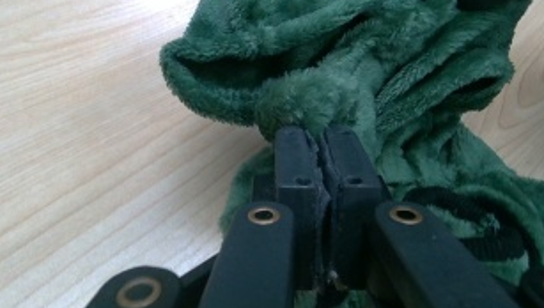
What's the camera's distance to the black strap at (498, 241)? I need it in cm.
15.5cm
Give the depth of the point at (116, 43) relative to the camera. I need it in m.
0.231m
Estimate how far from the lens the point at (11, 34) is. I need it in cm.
22.3cm
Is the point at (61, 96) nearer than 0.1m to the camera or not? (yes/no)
no
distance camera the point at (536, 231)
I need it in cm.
15.9cm
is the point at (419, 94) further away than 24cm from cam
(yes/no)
no
